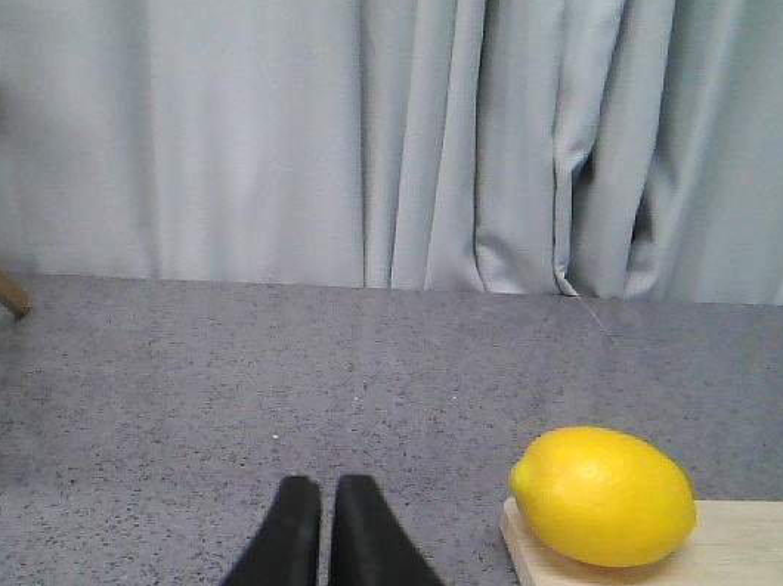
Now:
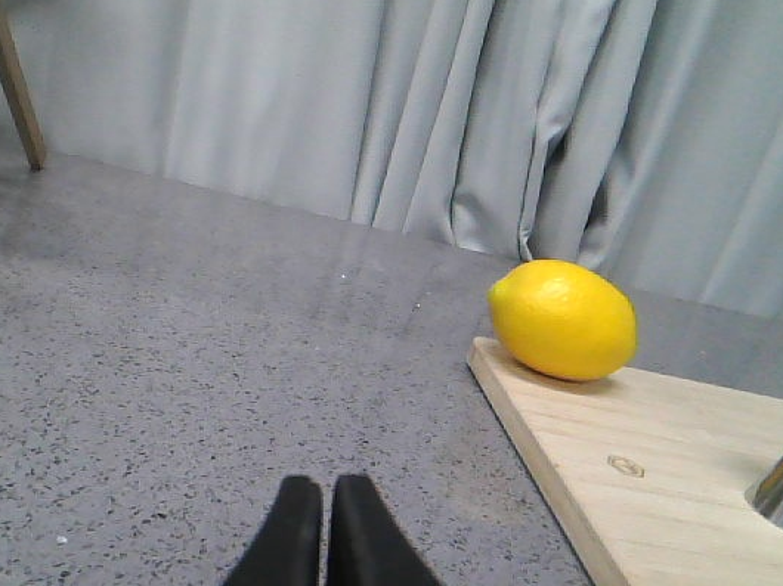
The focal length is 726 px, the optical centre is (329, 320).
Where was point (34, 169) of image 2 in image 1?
[18, 316]
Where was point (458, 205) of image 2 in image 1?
[481, 247]
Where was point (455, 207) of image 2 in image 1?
[479, 249]
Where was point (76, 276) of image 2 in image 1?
[51, 507]
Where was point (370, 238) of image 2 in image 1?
[388, 312]
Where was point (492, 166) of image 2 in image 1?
[512, 203]
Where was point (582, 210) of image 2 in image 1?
[624, 232]
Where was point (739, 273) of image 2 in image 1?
out of view
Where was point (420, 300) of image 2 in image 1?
[444, 415]
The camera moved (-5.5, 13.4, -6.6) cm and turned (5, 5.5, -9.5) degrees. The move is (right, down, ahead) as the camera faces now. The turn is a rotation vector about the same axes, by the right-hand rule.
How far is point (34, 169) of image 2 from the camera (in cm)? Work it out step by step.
In image 1: (18, 316)
Lens distortion: small
Corrected for the turn = (18, 316) rotated by (-5, -5.5, 9.5) degrees = (-68, 321)
Disparity in y = 321 - 169 = 152 px
Pixels from centre = 321 - 320 = 1 px
Depth = (focal length * move down - pixels from centre * move ahead) / disparity = (726 * 13.4 - 1 * (-6.6)) / 152 = (9728.4 - (-6.6)) / 152 = 9735 / 152 = 64.0 cm
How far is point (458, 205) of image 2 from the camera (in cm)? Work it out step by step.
In image 1: (481, 247)
Lens distortion: small
Corrected for the turn = (481, 247) rotated by (-5, -5.5, 9.5) degrees = (414, 331)
Disparity in y = 331 - 205 = 126 px
Pixels from centre = 331 - 320 = 11 px
Depth = (focal length * move down - pixels from centre * move ahead) / disparity = (726 * 13.4 - 11 * (-6.6)) / 126 = (9728.4 - (-72.6)) / 126 = 9801 / 126 = 77.8 cm
